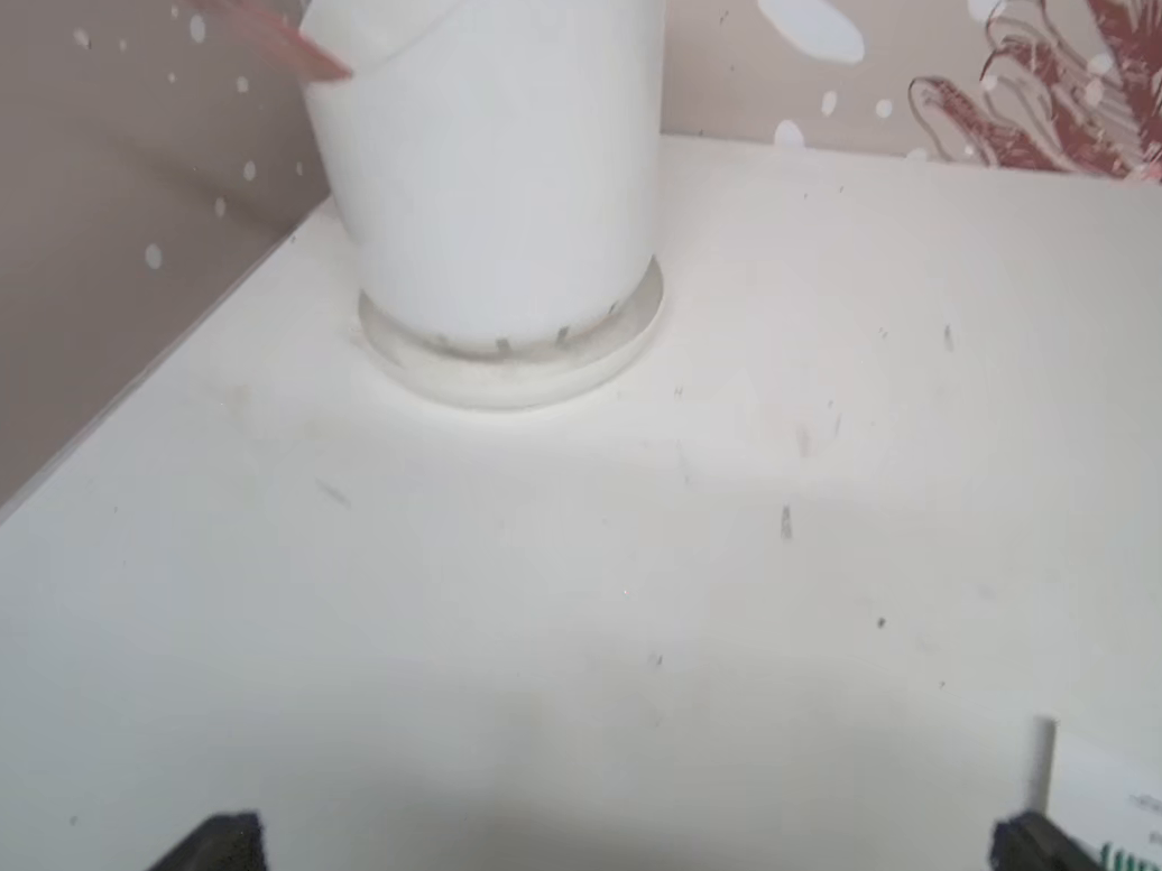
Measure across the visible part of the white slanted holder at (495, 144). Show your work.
Actual size ≈ 9.0 cm
Opposite edges: (343, 75), (661, 83)
Size in the image = √((661 − 343)² + (83 − 75)²) = 318 px
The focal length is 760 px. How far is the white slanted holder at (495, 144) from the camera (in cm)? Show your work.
Depth = focal length × actual size / size in the image = 760 × 9.0 / 318 = 21.5 cm
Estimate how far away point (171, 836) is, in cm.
17.4
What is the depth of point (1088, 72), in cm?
40.3
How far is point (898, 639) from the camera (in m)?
0.207
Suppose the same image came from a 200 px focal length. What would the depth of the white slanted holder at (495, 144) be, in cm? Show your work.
Depth = focal length × actual size / size in the image = 200 × 9.0 / 318 = 5.7 cm
